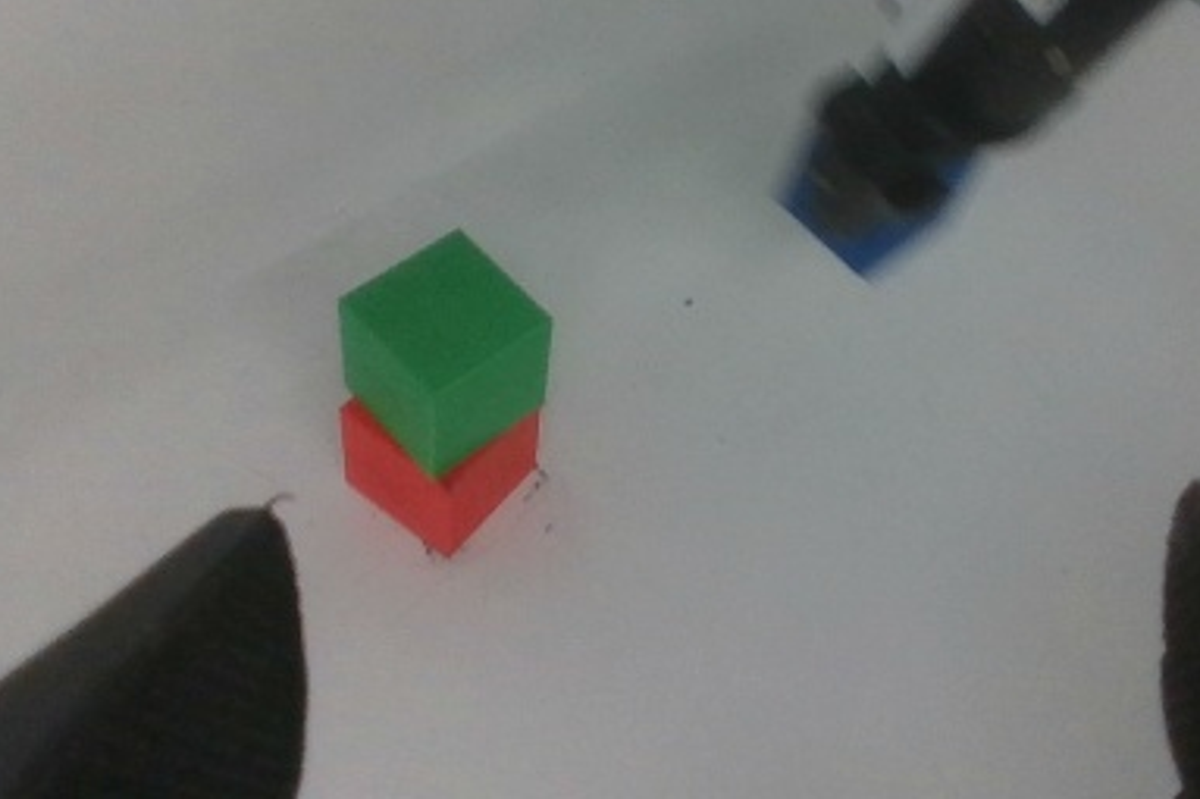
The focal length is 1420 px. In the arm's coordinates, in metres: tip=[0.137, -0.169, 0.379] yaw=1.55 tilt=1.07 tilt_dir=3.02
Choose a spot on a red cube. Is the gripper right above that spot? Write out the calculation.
Red cube: pixel (446, 502)
Where the gripper would land: below the picture
Error right in the picture ≈ -0.031 m
Error up in the picture ≈ 0.188 m
Picture right, in the arm's axes = (cos(yaw), sin(yaw)) = (cos(1.55), sin(1.55)) = (0.021, 1.000)
Picture up, in the arm's axes = (-sin(yaw), cos(yaw)) = (-1.000, 0.021)
Move = error right · picture right + error up · picture up = -0.031 · (0.021, 1.000) + 0.188 · (-1.000, 0.021) = (-0.189, -0.027) m
Goal = tip + move = (0.137, -0.169) + (-0.189, -0.027) = (-0.052, -0.196) m
Length of the move = √((-0.189)² + (-0.027)²) = 0.191 m
Lined up (within 0.02 m)? 0.191 ≥ 0.02, so no
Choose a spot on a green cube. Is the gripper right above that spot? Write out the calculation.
Green cube: pixel (446, 330)
Where the gripper would land: below the picture
Error right in the picture ≈ -0.035 m
Error up in the picture ≈ 0.212 m
Picture right, in the arm's axes = (cos(yaw), sin(yaw)) = (cos(1.55), sin(1.55)) = (0.021, 1.000)
Picture up, in the arm's axes = (-sin(yaw), cos(yaw)) = (-1.000, 0.021)
Move = error right · picture right + error up · picture up = -0.035 · (0.021, 1.000) + 0.212 · (-1.000, 0.021) = (-0.213, -0.031) m
Goal = tip + move = (0.137, -0.169) + (-0.213, -0.031) = (-0.076, -0.200) m
Length of the move = √((-0.213)² + (-0.031)²) = 0.215 m
Lined up (within 0.02 m)? 0.215 ≥ 0.02, so no
